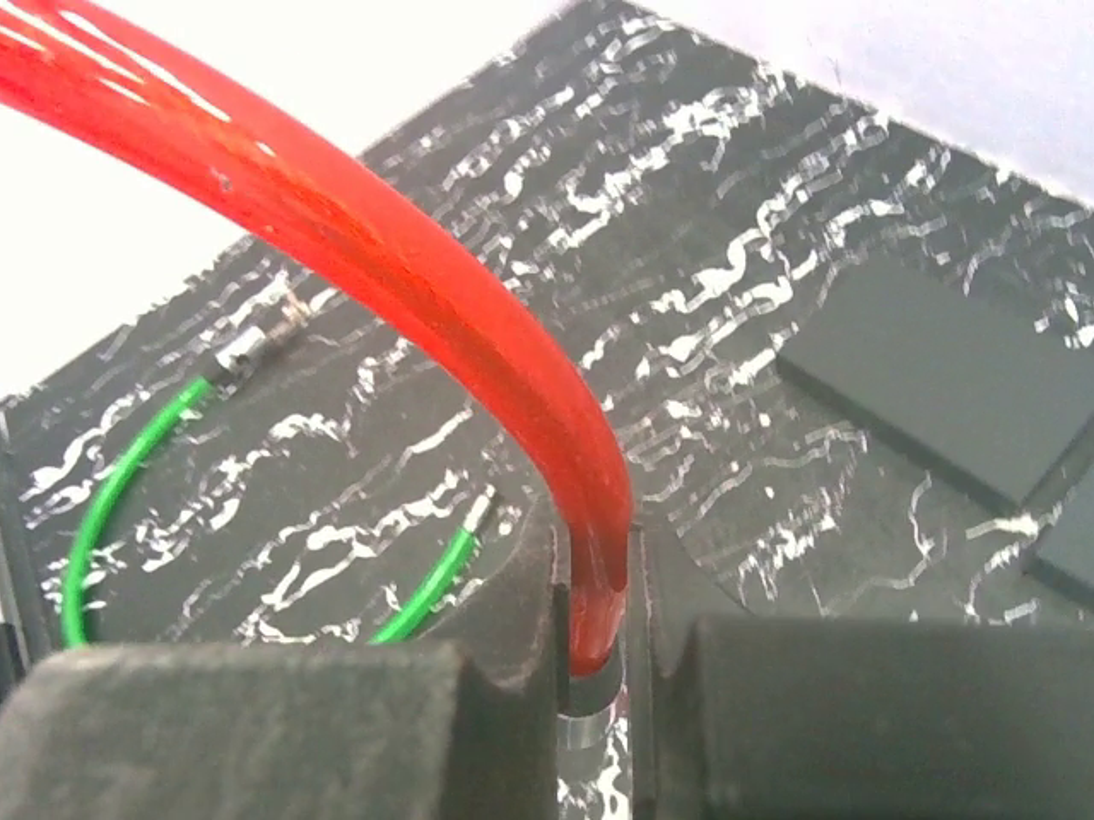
how long is the black block located at 925,363 actually, not in the image
=> close to 15.6cm
Camera-to-black block located at 925,363 range?
=> 42.1cm, roughly.
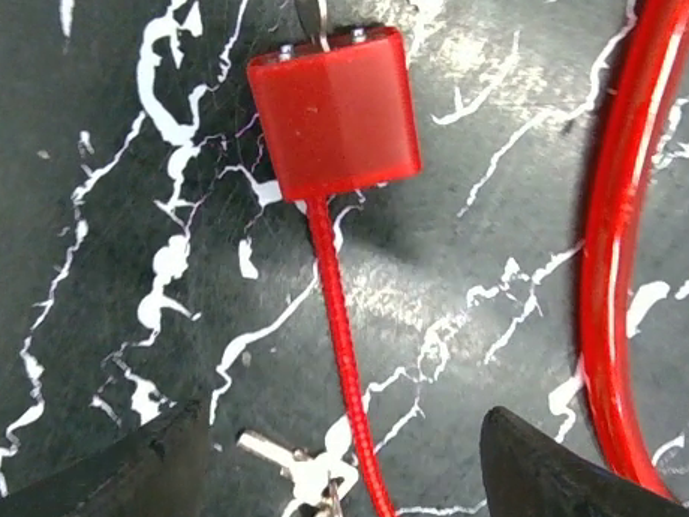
Camera-to-red padlock located at 330,95 range?
=> 13.7cm, roughly.
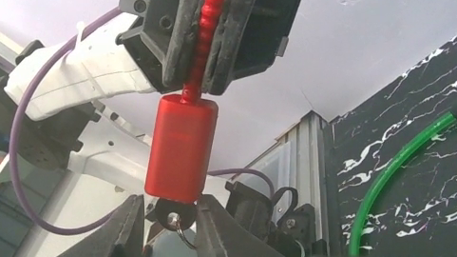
Camera-to-red block located at 184,120 range?
=> 12.3cm, roughly.
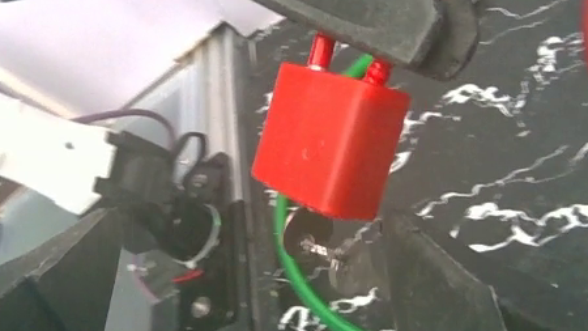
Camera-to-red block located at 328,145 range?
=> 12.5cm, roughly.
